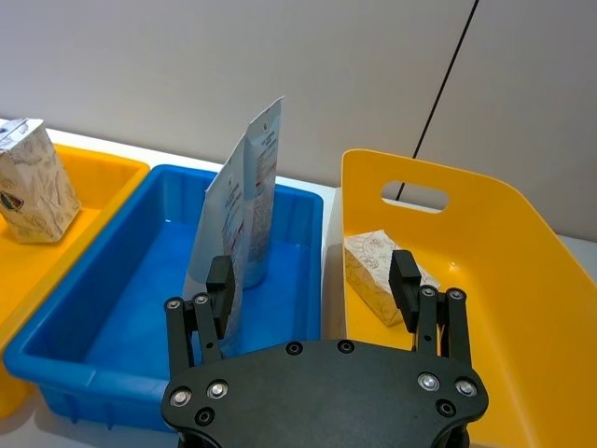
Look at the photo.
**Question:** Work out how far the spot at pixel (x=349, y=257) is from the camera's viewpoint. Give it in cm.
**Answer:** 38.6

**Question:** Nearer to camera: the spot at pixel (x=535, y=34), or the spot at pixel (x=41, y=67)?
**Answer:** spot at pixel (x=535, y=34)

**Question:** Can you estimate how far the spot at pixel (x=248, y=119) is from the spot at pixel (x=214, y=386) in cm?
**Answer:** 46.0

**Question:** How far off is the spot at pixel (x=189, y=178) from whoever took this picture in cm?
**Answer:** 38.2

